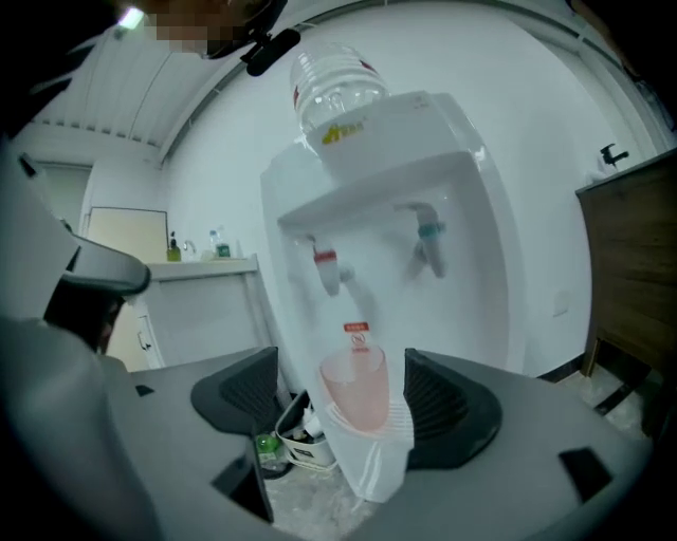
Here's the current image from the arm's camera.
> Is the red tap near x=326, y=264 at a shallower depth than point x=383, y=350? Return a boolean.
True
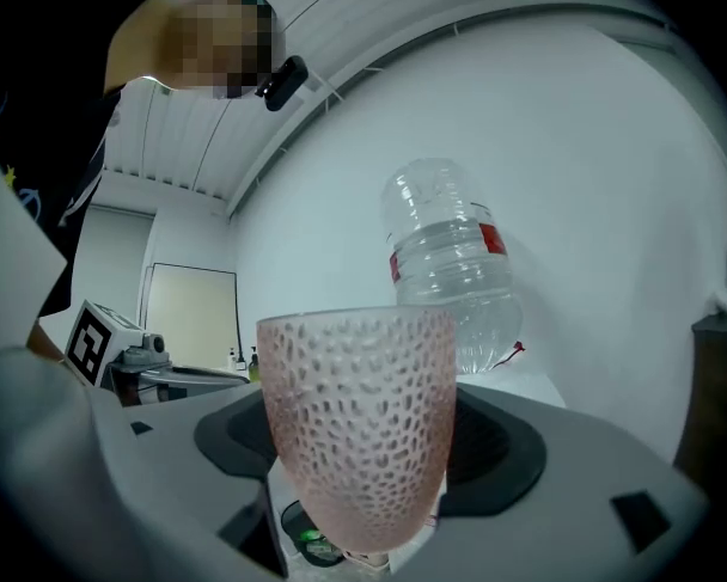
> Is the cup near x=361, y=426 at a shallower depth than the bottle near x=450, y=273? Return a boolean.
True
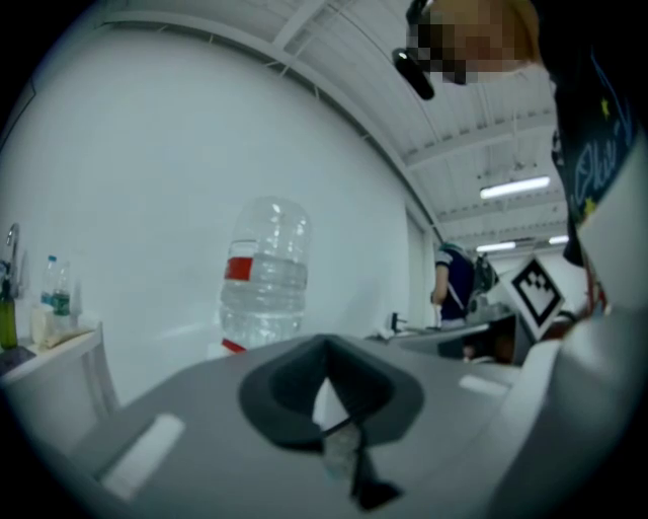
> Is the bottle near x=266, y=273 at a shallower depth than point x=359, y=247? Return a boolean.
True
